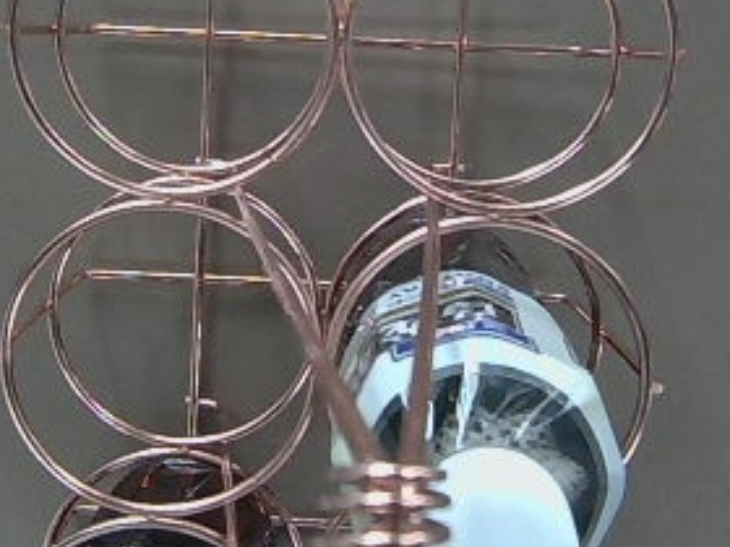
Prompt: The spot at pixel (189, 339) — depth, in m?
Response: 0.443 m

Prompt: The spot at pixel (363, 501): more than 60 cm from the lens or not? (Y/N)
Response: N

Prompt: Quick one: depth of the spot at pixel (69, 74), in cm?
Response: 42.6 cm

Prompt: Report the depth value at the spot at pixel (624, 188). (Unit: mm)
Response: 445 mm

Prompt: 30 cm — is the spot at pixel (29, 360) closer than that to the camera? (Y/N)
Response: N

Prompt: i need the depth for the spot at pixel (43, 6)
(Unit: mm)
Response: 422 mm

